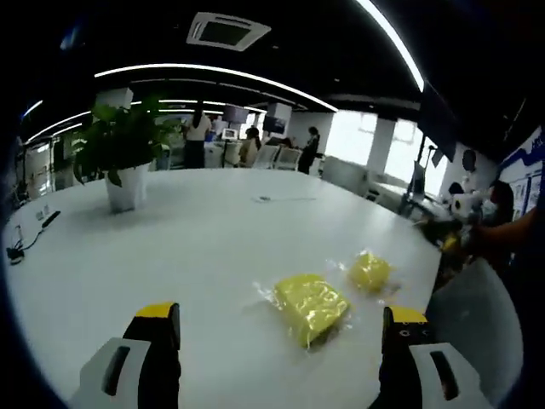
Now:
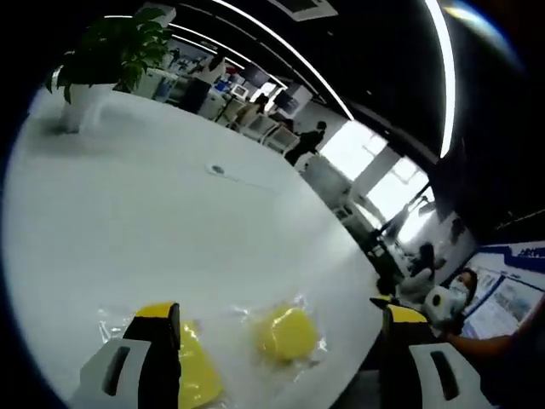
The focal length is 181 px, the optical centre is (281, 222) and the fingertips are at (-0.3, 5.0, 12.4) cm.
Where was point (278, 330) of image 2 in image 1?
[368, 268]
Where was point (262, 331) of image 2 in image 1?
[353, 275]
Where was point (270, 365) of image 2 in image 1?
[364, 294]
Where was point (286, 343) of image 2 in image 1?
[375, 277]
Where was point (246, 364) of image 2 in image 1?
[353, 297]
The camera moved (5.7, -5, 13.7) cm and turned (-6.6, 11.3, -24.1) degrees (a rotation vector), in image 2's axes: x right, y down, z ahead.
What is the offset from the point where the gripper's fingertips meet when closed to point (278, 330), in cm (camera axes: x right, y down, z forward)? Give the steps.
In image 1: (368, 268)
Lens distortion: too large to triangulate
Estimated depth ~ 19.6 cm
Right of the camera ~ -0.4 cm
Down from the camera ~ 13.4 cm
Offset = (right, down, depth) - fingertips = (-0.4, 13.4, 19.6) - (-0.3, 5.0, 12.4) = (-0.1, 8.4, 7.2) cm
Between the fingers? no
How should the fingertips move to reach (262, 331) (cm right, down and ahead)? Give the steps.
In image 1: (353, 275)
Lens distortion: too large to triangulate
Estimated depth ~ 20.1 cm
Right of the camera ~ -2.4 cm
Down from the camera ~ 13.9 cm
Offset = (right, down, depth) - fingertips = (-2.4, 13.9, 20.1) - (-0.3, 5.0, 12.4) = (-2.1, 8.9, 7.7) cm
Between the fingers? no
